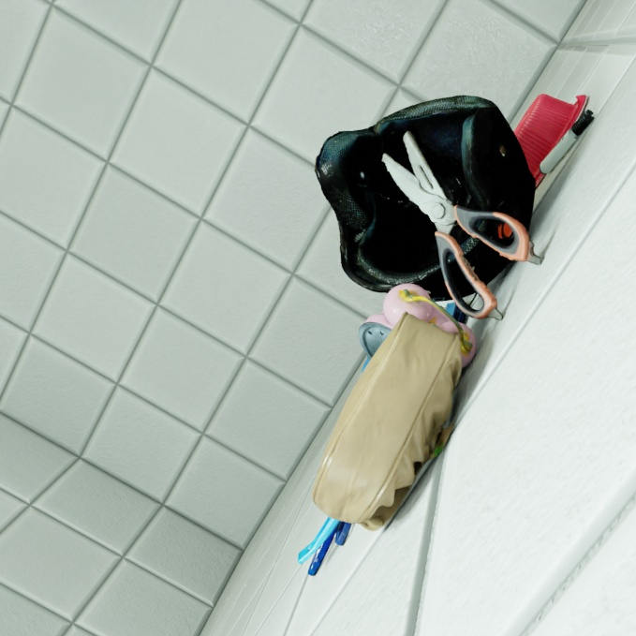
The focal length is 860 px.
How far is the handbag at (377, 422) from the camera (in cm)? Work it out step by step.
Edges: (435, 325), (345, 522)
Physical span across the line of sight ≈ 20.3 cm
Span in the image = √((435 - 345)² + (522 - 325)²) = 217 px
Distance = focal length × physical span / span in the image = 860 × 20.3 / 217 = 80.5 cm
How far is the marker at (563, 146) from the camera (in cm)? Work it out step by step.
Edges: (592, 110), (541, 173)
Physical span across the line of sight ≈ 10.5 cm
Span in the image = √((592 - 541)² + (173 - 110)²) = 81 px
Distance = focal length × physical span / span in the image = 860 × 10.5 / 81 = 111.5 cm
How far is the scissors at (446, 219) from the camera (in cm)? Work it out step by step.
Edges: (406, 132), (502, 317)
Physical span across the line of sight ≈ 21.5 cm
Span in the image = √((502 - 406)² + (317 - 132)²) = 208 px
Distance = focal length × physical span / span in the image = 860 × 21.5 / 208 = 88.9 cm
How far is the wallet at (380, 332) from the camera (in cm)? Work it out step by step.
Edges: (360, 346), (455, 306)
Physical span across the line of sight ≈ 13.4 cm
Span in the image = √((455 - 360)² + (346 - 306)²) = 103 px
Distance = focal length × physical span / span in the image = 860 × 13.4 / 103 = 111.9 cm
